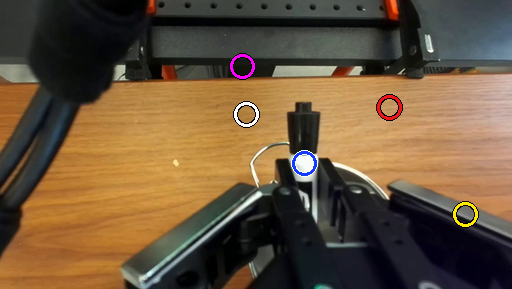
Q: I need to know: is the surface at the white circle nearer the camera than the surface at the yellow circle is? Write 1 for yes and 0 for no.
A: 0
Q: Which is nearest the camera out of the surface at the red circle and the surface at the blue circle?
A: The surface at the blue circle
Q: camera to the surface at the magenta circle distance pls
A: 29.9cm
